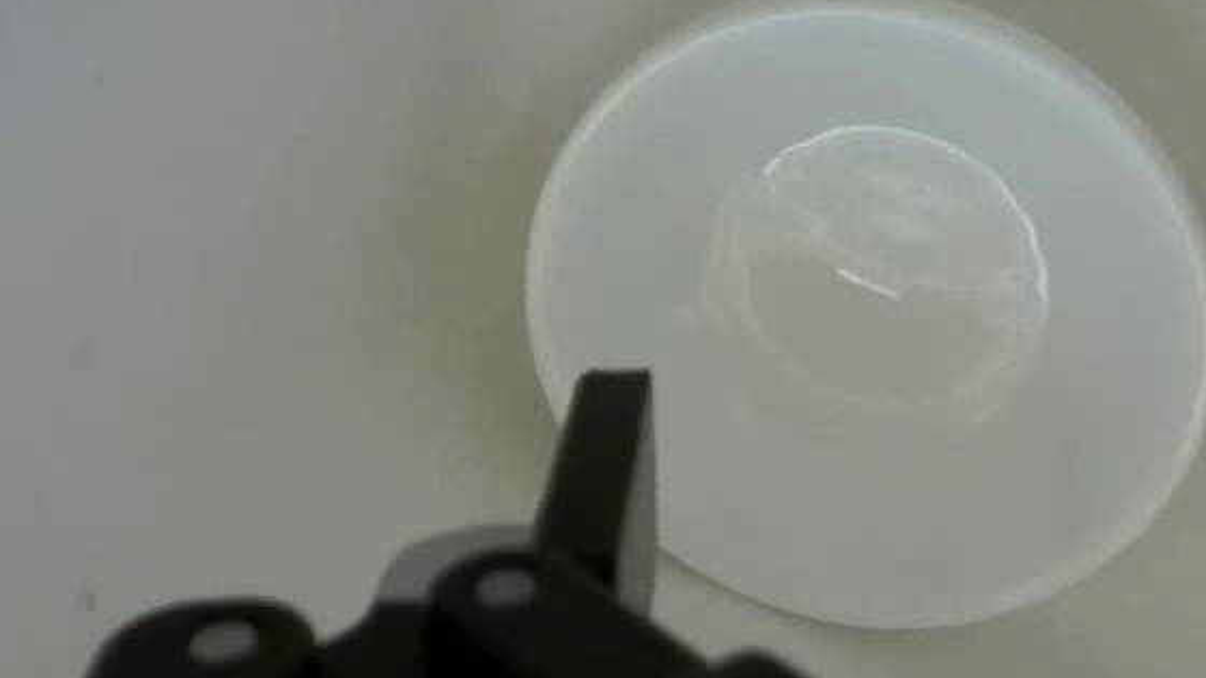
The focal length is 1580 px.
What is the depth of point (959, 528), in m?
0.341
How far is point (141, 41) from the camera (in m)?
0.360
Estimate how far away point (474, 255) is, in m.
0.367
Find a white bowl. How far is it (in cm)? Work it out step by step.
Location: (866, 229)
Opposite edges: (672, 40), (1087, 571)
Span in pixels = √((1087 - 672)² + (571 - 40)²) = 674 px
True span ≈ 13.9 cm
Depth = focal length · true span / span in pixels = 1580 · 13.9 / 674 = 32.6 cm
